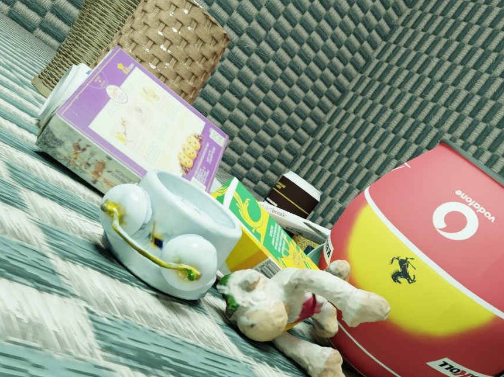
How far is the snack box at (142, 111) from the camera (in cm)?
49.4
